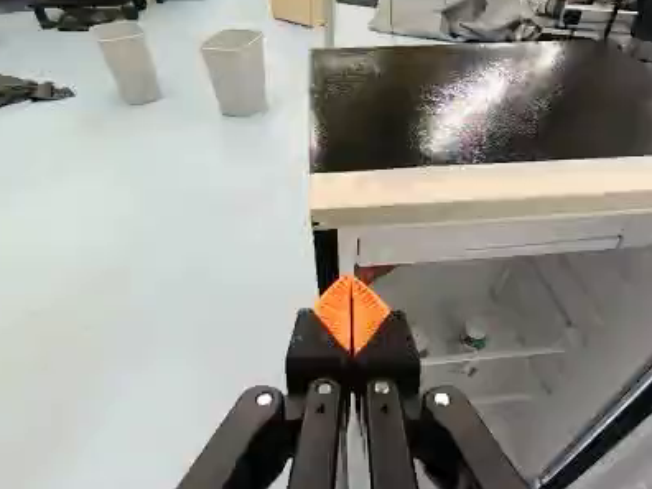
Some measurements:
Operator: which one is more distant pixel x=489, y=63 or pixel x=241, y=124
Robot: pixel x=241, y=124
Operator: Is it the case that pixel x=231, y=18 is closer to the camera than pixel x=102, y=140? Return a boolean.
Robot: false
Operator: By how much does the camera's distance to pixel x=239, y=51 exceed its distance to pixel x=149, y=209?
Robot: 0.31 m
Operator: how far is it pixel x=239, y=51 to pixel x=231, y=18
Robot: 2.35 m
